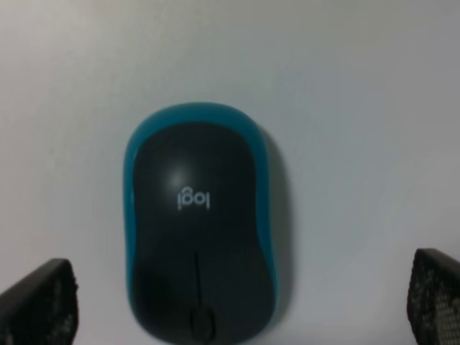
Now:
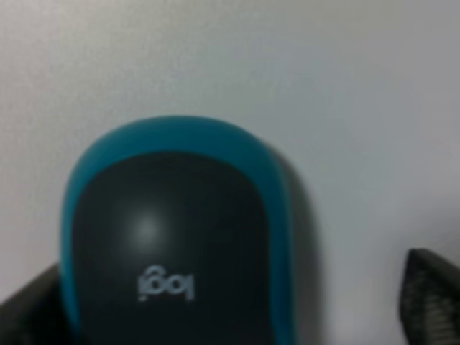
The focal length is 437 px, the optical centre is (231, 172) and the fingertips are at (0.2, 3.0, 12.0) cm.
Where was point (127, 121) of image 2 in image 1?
[163, 107]
